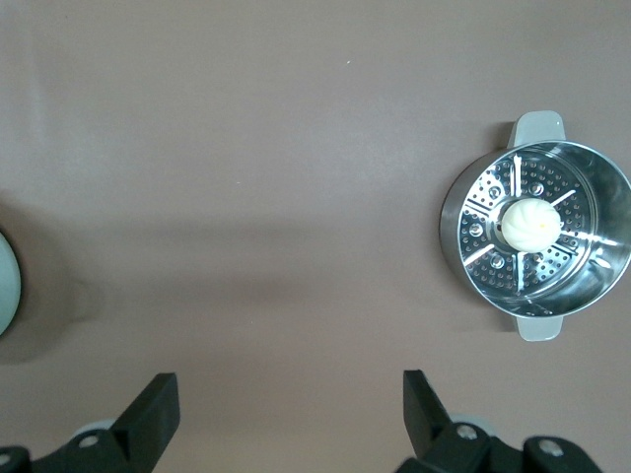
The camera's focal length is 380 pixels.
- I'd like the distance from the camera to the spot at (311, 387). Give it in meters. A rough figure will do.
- Approximately 0.61 m.
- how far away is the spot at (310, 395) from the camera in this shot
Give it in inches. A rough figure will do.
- Approximately 24 in.
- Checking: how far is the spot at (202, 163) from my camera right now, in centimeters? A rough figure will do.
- Approximately 56 cm.
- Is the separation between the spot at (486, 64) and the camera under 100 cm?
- Yes.
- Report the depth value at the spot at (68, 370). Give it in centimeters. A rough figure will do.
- Approximately 61 cm.
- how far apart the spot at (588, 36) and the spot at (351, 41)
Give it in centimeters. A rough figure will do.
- Approximately 33 cm.
